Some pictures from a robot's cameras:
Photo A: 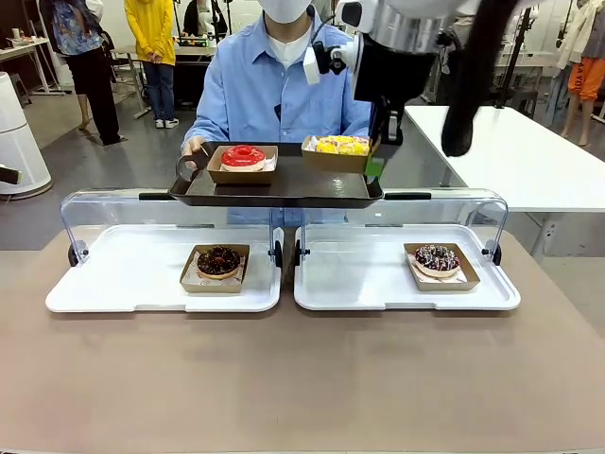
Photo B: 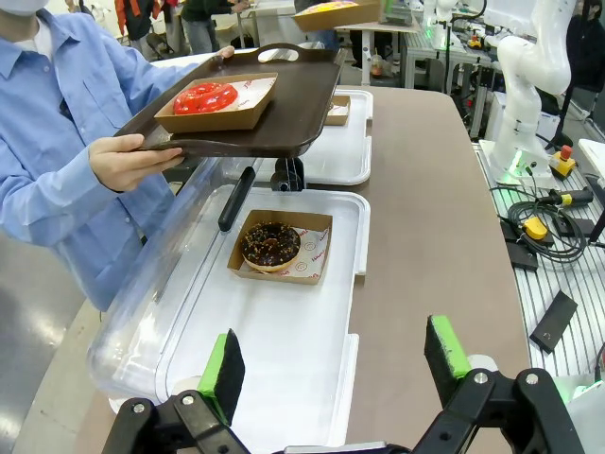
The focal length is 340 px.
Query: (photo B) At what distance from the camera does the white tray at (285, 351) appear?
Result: 0.425 m.
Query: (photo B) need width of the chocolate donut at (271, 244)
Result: 0.095 m.
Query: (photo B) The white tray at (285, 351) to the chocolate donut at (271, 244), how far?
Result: 0.181 m.
